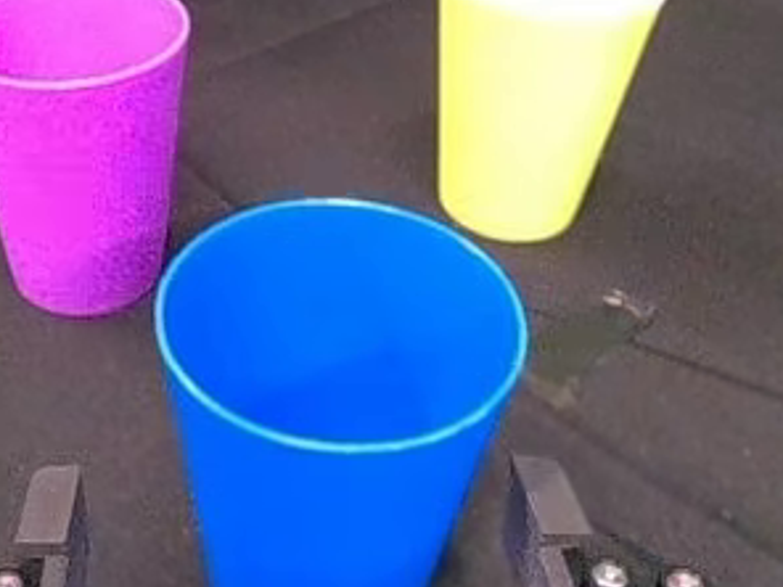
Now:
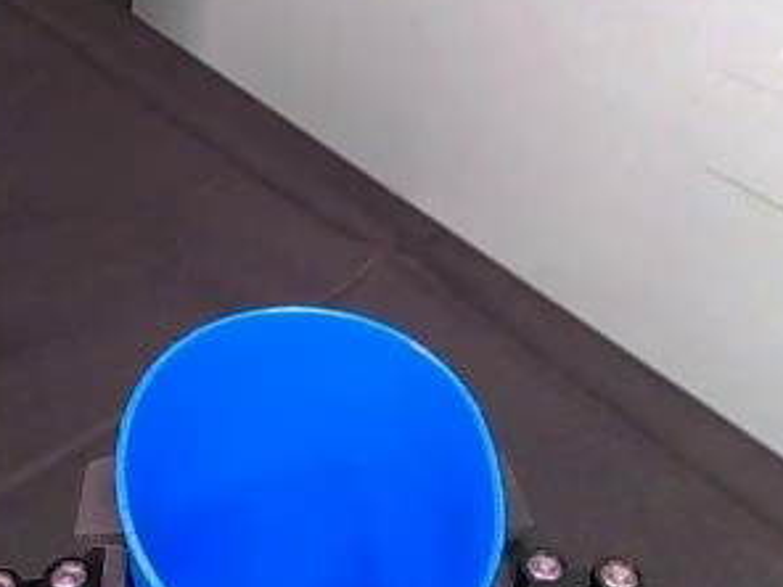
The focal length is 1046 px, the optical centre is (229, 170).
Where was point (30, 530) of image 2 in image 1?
[322, 50]
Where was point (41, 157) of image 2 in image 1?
out of view
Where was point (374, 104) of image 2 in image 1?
out of view
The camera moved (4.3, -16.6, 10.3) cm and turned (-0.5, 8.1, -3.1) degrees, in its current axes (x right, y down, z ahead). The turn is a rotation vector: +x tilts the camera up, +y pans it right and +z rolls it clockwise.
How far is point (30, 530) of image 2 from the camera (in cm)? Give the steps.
Match in image 1: (322, 50)
Lens distortion: small
Without the rotation = (322, 50) rotated by (0.5, -8.1, 3.1) degrees = (181, 42)
Disparity in y = 42 − 530 = -488 px
Pixels from centre = 42 − 170 = -128 px
Depth = (focal length × move down − pixels from centre × move ahead) / disparity = (1046 × (-16.6) − (-128) × 10.3) / (-488) = (-17363.6 − (-1318.4)) / (-488) = -16045.2 / (-488) = 32.9 cm
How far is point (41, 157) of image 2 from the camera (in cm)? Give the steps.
Match in image 1: out of view, so can't triangulate
Estimated depth ≈ 48.9 cm
